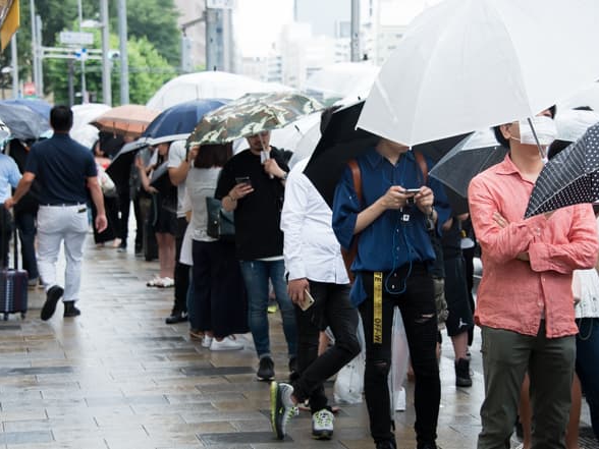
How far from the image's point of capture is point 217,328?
965 cm

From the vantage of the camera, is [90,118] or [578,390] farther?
[90,118]

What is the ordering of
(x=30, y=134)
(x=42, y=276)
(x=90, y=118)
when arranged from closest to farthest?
(x=42, y=276)
(x=30, y=134)
(x=90, y=118)

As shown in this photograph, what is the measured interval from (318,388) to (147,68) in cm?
6754

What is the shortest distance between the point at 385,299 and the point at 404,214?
17.3 inches

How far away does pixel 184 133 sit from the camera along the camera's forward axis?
33.1 feet

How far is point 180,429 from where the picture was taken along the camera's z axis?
277 inches

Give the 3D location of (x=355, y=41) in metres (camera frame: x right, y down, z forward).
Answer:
(0.91, -3.01, 19.54)

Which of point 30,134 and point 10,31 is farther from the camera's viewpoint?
point 30,134

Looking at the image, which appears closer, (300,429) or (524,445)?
(524,445)

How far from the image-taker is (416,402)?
6014mm

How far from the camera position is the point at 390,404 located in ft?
20.3

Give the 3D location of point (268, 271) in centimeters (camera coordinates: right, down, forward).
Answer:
(-22, 33, 834)

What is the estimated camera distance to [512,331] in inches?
199

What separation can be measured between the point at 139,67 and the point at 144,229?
60.5 meters

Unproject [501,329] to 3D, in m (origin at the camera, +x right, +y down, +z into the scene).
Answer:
(0.86, 0.45, 5.07)

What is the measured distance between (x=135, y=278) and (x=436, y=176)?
973 centimetres

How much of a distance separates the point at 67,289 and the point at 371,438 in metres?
5.67

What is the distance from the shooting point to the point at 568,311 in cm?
507

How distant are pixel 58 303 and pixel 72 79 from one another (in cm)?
6699

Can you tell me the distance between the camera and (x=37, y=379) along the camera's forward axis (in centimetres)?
861

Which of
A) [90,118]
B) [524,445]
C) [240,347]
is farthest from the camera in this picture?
[90,118]

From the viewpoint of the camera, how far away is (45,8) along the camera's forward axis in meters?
75.9
